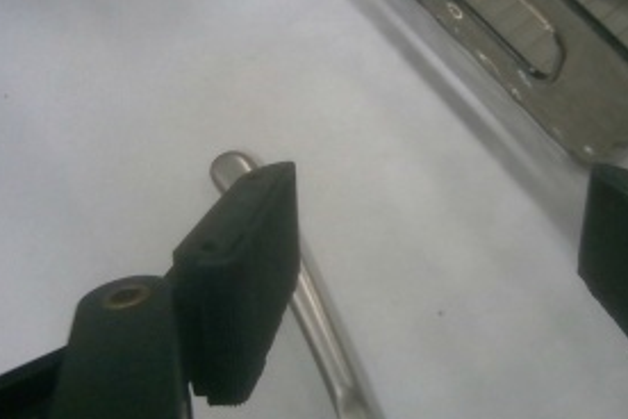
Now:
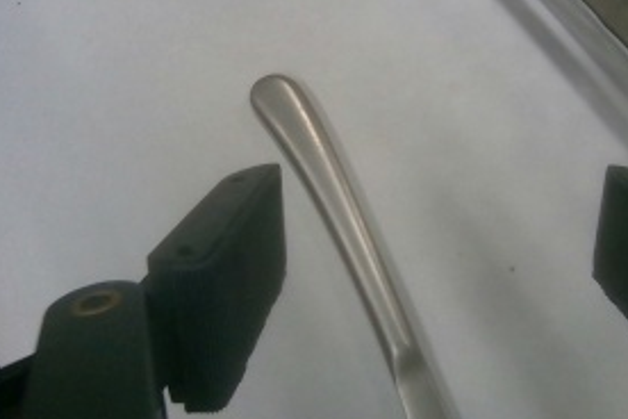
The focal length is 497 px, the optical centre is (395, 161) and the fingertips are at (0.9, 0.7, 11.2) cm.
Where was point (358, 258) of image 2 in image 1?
[305, 310]
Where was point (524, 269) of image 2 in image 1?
[450, 313]
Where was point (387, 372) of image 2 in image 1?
[333, 412]
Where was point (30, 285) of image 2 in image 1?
[12, 351]
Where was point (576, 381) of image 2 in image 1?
[499, 411]
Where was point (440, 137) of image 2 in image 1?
[375, 199]
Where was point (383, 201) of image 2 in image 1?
[327, 258]
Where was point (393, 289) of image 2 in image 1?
[337, 336]
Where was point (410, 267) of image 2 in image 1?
[352, 316]
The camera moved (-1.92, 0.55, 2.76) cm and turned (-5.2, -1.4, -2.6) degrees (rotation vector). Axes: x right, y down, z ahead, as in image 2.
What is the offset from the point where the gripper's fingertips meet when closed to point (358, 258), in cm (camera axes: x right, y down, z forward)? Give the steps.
In image 1: (305, 310)
Lens distortion: small
Without the rotation = (305, 310) rotated by (5.2, 1.4, 2.6) degrees = (314, 258)
Shift in x = 314 - 358 = -44 px
Pixels from centre = 314 - 395 = -81 px
Depth = (focal length · move right - pixels from centre · move ahead) / shift = (497 · (-1.92) - (-81) · 2.76) / (-44) = (-954.24 - (-223.56)) / (-44) = -730.68 / (-44) = 16.6 cm
Right of the camera = (x - centre x) · depth / focal length = (358 - 395) · 16.6 / 497 = -1.2 cm
Down from the camera = (y - centre y) · depth / focal length = (258 - 161) · 16.6 / 497 = 3.2 cm
Offset = (right, down, depth) - fingertips = (-1.2, 3.2, 16.6) - (0.9, 0.7, 11.2) = (-2.1, 2.5, 5.4) cm
Is that point where the fingertips would close? no
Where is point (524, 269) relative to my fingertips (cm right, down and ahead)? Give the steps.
In image 1: (450, 313)
Lens distortion: small
Without the rotation = (450, 313) rotated by (5.2, 1.4, 2.6) degrees = (455, 268)
Shift in x = 455 - 524 = -69 px
Pixels from centre = 455 - 395 = 60 px
Depth = (focal length · move right - pixels from centre · move ahead) / shift = (497 · (-1.92) - 60 · 2.76) / (-69) = (-954.24 - 165.6) / (-69) = -1119.84 / (-69) = 16.2 cm
Right of the camera = (x - centre x) · depth / focal length = (524 - 395) · 16.2 / 497 = 4.2 cm
Down from the camera = (y - centre y) · depth / focal length = (269 - 161) · 16.2 / 497 = 3.5 cm
Offset = (right, down, depth) - fingertips = (4.2, 3.5, 16.2) - (0.9, 0.7, 11.2) = (3.3, 2.8, 5.0) cm
Is that point where the fingertips would close? no
